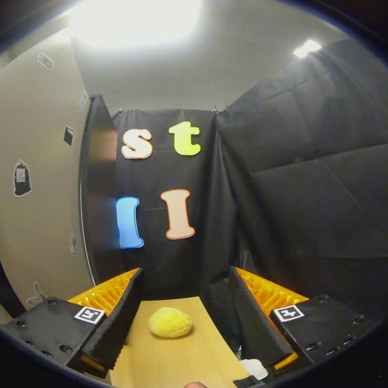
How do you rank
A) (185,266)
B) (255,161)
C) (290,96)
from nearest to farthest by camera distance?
(290,96), (255,161), (185,266)

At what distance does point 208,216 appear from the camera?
0.918 metres

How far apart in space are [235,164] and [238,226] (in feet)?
1.171

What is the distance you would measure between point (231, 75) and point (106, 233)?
124.5 centimetres

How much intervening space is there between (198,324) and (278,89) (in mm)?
1121

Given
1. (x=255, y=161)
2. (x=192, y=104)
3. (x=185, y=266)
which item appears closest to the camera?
(x=255, y=161)

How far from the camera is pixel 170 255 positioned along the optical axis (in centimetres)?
84.4

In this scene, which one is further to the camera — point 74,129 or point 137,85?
point 137,85

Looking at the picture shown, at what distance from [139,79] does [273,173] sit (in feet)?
3.696

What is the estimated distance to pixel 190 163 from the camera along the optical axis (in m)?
0.947

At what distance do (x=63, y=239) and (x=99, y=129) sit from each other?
1.103ft

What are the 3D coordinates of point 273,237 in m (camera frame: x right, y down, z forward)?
(0.324, 0.198, 0.622)

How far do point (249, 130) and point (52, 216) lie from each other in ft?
2.673

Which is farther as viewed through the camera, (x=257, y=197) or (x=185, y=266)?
(x=185, y=266)

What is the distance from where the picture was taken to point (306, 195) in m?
0.489

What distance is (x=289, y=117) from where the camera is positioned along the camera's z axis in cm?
52.1

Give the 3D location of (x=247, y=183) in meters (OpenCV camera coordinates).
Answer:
(0.248, -0.056, 0.776)

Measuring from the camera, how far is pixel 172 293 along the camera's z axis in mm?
817

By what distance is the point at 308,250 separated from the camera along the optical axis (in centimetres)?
46.4

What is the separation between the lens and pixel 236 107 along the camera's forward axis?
0.824m

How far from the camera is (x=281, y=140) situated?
0.571m

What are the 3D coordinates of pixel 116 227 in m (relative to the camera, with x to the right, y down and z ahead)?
(-0.279, 0.135, 0.564)
